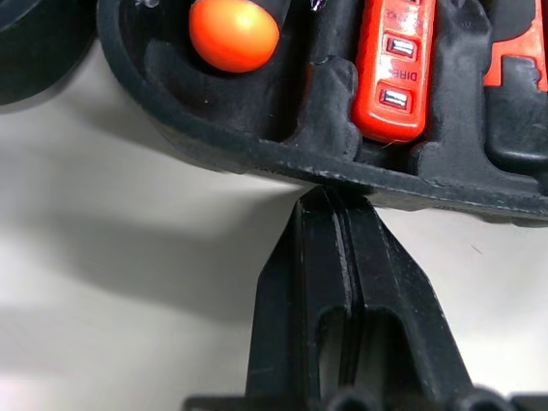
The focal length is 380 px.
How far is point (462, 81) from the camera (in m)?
0.102
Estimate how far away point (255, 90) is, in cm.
10.5
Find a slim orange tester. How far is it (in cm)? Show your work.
Pixel: (390, 106)
Edges: (361, 40), (430, 46)
Apparent span = sqrt((430 - 361)^2 + (46 - 40)^2) = 69 px
Real span: about 1.9 cm
Depth = focal length * real span / apparent span = 380 * 1.9 / 69 = 10.5 cm
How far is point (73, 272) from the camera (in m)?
0.092
